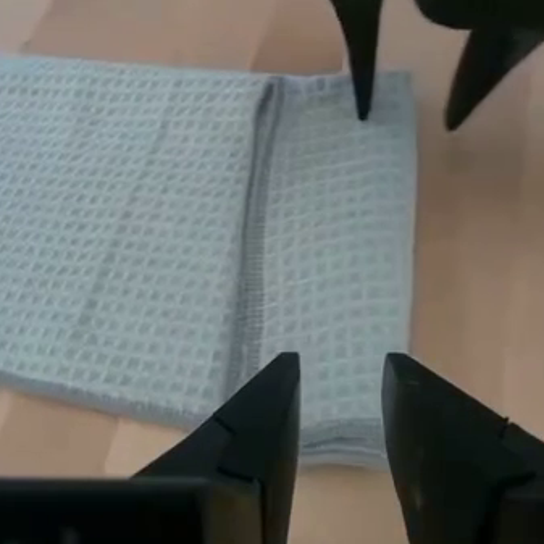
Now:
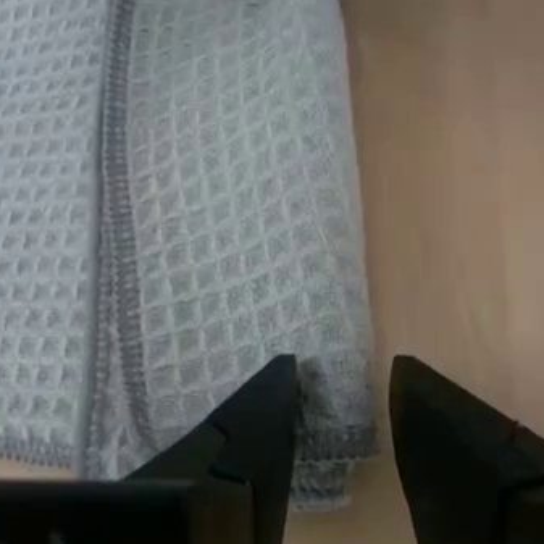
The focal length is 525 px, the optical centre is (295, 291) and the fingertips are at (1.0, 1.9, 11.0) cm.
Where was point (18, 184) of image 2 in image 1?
[184, 243]
